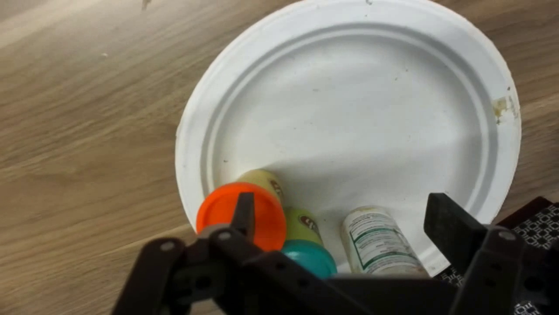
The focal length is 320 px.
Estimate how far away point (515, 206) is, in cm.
23.9
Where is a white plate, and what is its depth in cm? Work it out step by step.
Position in the image: (358, 96)
Edges: (179, 124), (520, 142)
Span in pixels = sqrt((520 - 179)**2 + (142 - 124)**2) = 341 px
True span ~ 20.9 cm
Depth = focal length * true span / span in pixels = 320 * 20.9 / 341 = 19.6 cm
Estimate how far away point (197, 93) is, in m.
0.184
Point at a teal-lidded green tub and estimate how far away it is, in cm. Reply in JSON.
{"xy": [303, 227], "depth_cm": 20.8}
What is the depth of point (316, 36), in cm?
17.6
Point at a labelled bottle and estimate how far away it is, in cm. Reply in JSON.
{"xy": [379, 243], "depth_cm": 19.7}
